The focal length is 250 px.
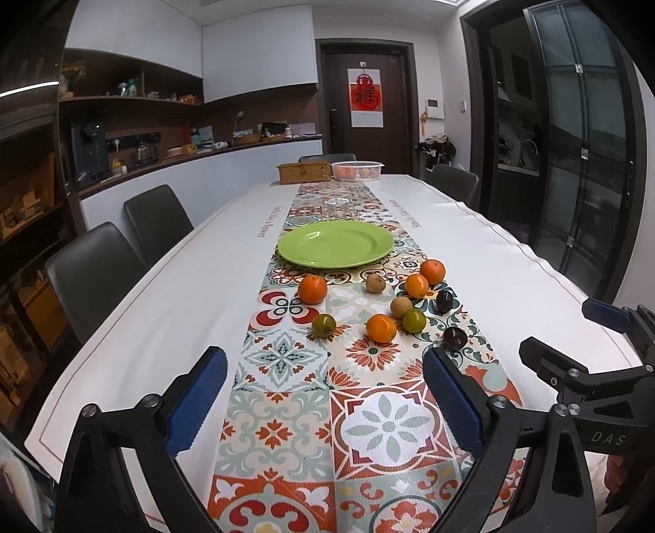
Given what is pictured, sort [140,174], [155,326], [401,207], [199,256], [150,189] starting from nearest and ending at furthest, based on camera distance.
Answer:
[155,326], [199,256], [401,207], [140,174], [150,189]

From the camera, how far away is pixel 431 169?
2.084 meters

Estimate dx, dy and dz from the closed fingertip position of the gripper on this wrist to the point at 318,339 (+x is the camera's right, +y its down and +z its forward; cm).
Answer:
(-0.7, 3.5, 15.6)

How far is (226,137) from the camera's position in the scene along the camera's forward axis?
2.072 m

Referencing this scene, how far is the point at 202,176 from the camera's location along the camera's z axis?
1.585 metres

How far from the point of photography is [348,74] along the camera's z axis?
1941 mm

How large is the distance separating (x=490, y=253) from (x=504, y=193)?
2.002 meters

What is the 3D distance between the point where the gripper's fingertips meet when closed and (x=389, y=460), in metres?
0.124

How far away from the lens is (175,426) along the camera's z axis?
6.0 centimetres

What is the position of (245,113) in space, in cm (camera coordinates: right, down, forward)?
(-76.0, -158.6, 196.5)

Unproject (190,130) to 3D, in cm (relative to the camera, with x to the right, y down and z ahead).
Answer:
(-134.4, -147.7, 194.3)

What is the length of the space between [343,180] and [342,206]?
47.3 cm

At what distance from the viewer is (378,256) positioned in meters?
0.408

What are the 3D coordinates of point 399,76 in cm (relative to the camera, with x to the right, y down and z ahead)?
(79.0, -212.0, 193.3)

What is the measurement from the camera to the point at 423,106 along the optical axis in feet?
6.379

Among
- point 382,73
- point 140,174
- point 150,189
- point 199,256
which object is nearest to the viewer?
point 199,256

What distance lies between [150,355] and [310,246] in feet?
1.153

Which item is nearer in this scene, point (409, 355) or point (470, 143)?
point (409, 355)

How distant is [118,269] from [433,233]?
99.4cm

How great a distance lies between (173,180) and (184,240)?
93.3 centimetres

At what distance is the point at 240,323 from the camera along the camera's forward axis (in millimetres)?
317

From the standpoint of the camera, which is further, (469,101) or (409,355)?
(469,101)

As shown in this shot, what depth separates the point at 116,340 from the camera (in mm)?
285

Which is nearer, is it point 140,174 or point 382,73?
point 140,174

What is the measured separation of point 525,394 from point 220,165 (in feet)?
7.604

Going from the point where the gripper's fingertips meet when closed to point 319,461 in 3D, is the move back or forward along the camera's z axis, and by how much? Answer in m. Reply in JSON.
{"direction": "forward", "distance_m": 0.031}

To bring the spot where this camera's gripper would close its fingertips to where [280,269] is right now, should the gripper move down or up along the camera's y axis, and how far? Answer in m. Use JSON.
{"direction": "up", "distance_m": 0.050}
